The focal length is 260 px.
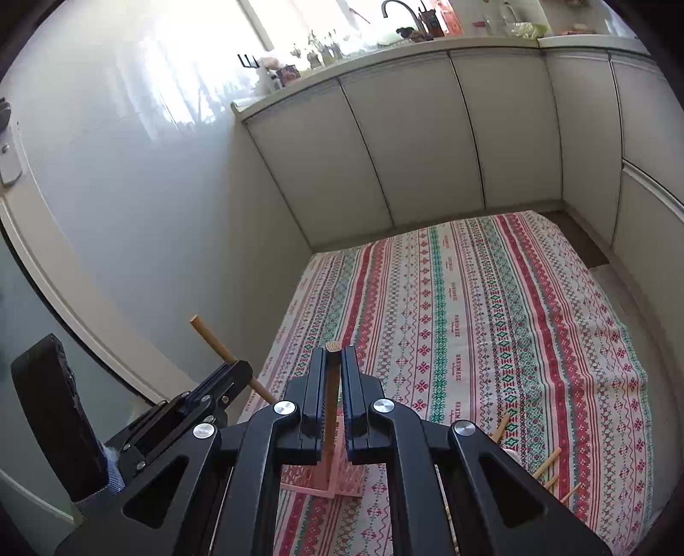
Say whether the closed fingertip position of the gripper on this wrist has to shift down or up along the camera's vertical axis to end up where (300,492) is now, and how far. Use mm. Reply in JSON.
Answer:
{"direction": "down", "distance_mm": 137}

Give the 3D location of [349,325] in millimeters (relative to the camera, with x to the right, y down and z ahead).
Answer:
(27, 62, 448)

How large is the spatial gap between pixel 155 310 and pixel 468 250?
0.66 m

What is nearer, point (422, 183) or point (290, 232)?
point (422, 183)

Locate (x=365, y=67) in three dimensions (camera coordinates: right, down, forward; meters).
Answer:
(0.106, -0.747, 0.648)

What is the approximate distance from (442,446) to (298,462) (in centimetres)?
4.4

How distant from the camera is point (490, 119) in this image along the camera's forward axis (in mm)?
667

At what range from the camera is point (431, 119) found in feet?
2.40

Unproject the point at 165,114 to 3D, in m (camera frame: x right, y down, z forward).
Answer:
(-0.476, -0.492, 0.501)

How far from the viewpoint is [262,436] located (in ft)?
0.21

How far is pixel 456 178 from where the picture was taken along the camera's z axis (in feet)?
2.84

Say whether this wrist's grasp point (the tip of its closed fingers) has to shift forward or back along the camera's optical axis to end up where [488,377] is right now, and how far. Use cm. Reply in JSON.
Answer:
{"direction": "forward", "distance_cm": 15.1}

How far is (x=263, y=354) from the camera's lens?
79.4 cm

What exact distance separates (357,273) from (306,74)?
131.2 cm

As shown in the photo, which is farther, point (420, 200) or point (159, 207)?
point (420, 200)

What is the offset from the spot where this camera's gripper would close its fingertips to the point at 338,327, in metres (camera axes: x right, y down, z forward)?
(0.007, 0.030, 0.324)

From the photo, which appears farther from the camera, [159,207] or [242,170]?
[242,170]

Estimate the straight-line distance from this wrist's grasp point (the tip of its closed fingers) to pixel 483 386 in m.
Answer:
0.25

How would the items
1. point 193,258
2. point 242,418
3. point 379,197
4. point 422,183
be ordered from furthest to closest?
point 379,197, point 422,183, point 193,258, point 242,418

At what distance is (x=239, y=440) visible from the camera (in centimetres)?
6.8

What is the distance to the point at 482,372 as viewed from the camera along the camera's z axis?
28.9 cm

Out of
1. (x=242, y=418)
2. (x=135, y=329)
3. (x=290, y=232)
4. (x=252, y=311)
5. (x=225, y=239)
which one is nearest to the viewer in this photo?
(x=135, y=329)

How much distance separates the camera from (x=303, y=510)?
233mm

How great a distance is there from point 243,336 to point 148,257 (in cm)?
36.2

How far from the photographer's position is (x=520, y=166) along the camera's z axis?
749mm

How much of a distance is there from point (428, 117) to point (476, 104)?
0.648ft

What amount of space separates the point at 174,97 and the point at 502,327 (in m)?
0.99
